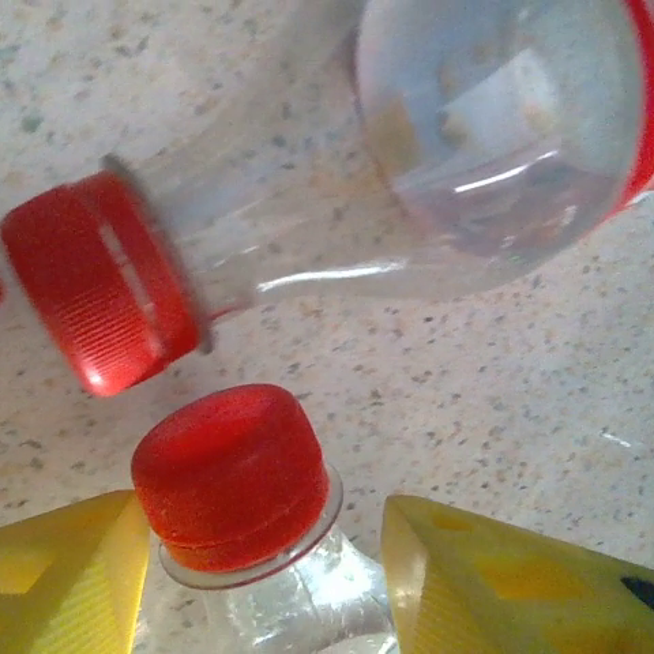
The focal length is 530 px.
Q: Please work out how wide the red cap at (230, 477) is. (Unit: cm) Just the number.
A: 3
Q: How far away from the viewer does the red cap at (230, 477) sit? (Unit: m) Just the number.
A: 0.09
